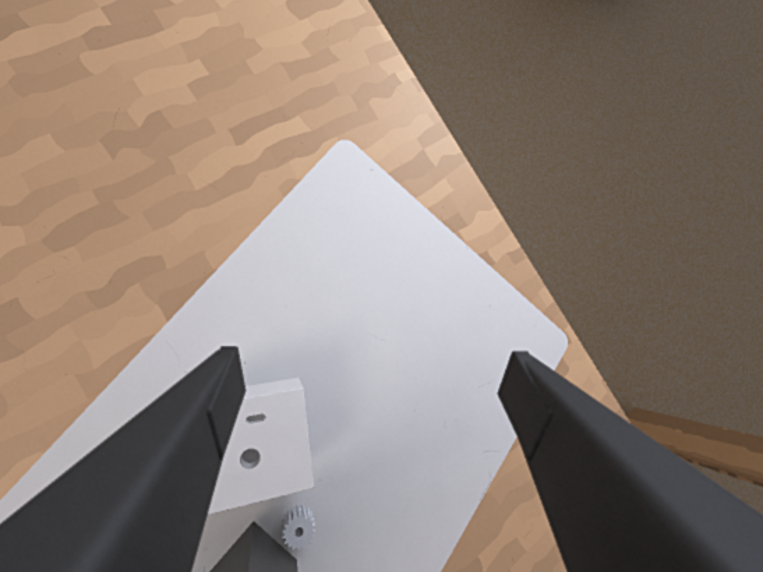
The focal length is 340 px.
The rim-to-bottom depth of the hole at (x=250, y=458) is 0.010m.
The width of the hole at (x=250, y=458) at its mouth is 0.012m.
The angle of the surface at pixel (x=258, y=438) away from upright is 90°.
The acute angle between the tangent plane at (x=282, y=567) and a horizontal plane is 90°.
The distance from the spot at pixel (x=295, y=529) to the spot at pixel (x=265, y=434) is 0.085m.
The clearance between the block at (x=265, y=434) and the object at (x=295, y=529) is 0.030m.
